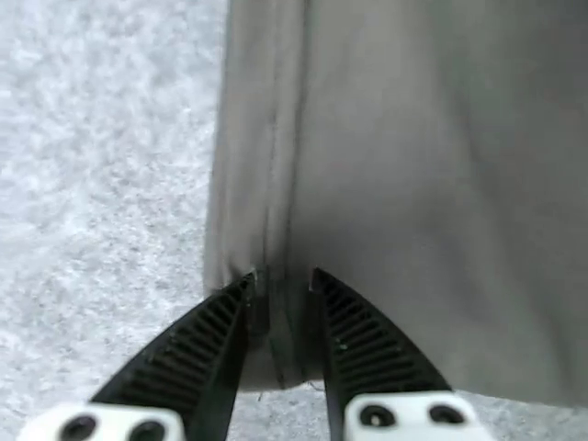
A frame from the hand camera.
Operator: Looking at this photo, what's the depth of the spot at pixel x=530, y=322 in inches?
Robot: 5.0
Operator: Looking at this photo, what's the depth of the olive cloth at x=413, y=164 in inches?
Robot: 4.6
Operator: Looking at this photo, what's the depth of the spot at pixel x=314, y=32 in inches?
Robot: 4.1
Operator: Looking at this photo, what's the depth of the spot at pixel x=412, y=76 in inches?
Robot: 4.3
